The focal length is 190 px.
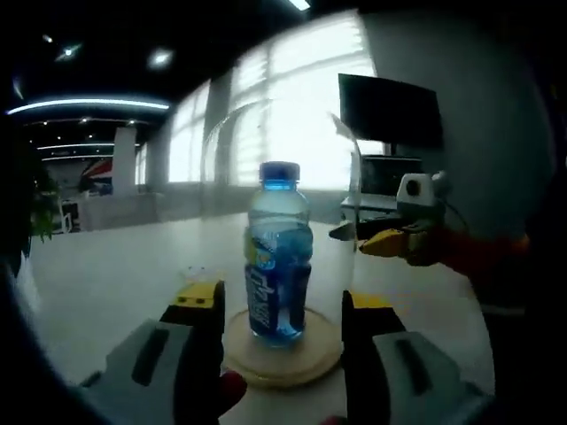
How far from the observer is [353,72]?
1189mm

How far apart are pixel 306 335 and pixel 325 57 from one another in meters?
1.949

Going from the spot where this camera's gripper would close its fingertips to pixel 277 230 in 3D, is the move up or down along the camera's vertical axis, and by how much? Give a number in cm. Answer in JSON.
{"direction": "up", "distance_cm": 2.9}

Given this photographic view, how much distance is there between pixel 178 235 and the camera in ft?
2.140

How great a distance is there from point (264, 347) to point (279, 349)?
0.062ft

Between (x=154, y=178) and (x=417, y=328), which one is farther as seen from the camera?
(x=154, y=178)

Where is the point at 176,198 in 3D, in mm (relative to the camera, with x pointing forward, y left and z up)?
(1896, 1301, 80)

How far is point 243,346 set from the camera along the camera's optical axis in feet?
0.583

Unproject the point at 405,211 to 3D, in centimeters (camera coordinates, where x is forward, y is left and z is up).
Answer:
(26.2, -18.9, -0.9)

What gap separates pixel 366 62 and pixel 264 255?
168.0 cm

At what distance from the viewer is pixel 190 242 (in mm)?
592

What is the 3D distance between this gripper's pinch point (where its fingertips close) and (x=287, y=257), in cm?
3.6

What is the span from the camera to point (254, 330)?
18.6 centimetres

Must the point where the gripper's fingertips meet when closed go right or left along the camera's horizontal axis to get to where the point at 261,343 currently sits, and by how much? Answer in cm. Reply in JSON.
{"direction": "left", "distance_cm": 3.1}

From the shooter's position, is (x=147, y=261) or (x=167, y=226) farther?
(x=167, y=226)

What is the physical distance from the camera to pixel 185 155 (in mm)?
3081

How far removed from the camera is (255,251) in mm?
164

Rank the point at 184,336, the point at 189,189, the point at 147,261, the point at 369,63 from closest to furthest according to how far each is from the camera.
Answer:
1. the point at 184,336
2. the point at 147,261
3. the point at 369,63
4. the point at 189,189

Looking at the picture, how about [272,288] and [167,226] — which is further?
[167,226]

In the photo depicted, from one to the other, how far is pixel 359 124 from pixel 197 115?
3079 mm

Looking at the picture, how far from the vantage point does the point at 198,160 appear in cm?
276.3

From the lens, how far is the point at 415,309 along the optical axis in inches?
9.27

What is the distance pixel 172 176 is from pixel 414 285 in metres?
4.437

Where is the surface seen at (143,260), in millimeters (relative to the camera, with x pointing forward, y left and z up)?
(388, 402, -153)

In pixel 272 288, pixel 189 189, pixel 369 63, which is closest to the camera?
pixel 272 288

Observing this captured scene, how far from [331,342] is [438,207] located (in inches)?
9.55

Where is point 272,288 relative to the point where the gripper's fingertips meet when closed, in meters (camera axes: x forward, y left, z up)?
(0.039, 0.013, -0.027)
